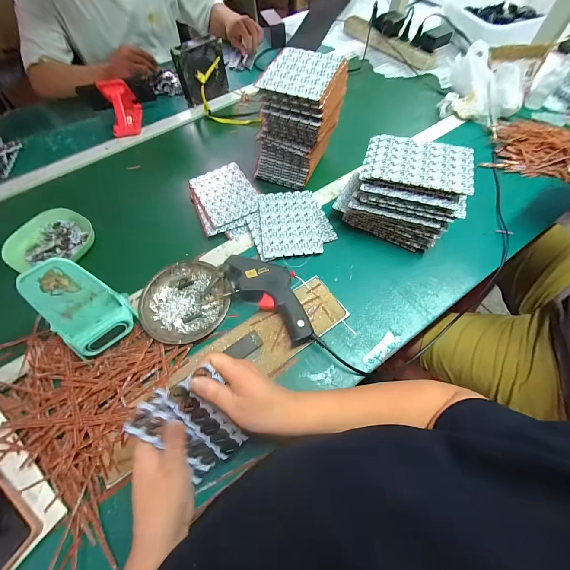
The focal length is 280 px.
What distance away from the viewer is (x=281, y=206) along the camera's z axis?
54.6cm

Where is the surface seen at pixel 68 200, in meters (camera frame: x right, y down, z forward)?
(-0.531, -0.207, 0.681)

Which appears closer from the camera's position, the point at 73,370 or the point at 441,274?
the point at 73,370

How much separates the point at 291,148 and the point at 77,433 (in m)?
0.566

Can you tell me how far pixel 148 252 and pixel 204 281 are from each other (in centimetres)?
50.0

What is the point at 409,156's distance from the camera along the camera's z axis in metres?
0.446

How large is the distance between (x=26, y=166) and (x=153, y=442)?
775 millimetres

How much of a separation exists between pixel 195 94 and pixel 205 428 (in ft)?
2.640

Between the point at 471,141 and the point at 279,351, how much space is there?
0.671 m

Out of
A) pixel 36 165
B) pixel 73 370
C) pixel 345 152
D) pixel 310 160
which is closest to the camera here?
pixel 73 370

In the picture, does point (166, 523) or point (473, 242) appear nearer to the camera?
point (166, 523)

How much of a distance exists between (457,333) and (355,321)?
30.2 cm

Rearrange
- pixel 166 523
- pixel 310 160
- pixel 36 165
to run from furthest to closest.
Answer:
pixel 36 165 > pixel 310 160 > pixel 166 523

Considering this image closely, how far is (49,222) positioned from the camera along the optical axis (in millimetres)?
569

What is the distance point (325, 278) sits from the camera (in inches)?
19.00

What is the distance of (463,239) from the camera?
51.4cm

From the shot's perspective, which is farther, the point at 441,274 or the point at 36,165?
the point at 36,165

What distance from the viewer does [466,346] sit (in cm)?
57.8

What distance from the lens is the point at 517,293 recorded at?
2.316 ft

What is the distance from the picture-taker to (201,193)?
0.576 metres

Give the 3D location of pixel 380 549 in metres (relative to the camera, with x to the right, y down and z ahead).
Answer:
(0.057, 0.158, 0.164)

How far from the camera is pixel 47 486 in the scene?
1.188 ft

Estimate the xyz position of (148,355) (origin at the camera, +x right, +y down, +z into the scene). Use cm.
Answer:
(-20.9, 10.7, 42.3)
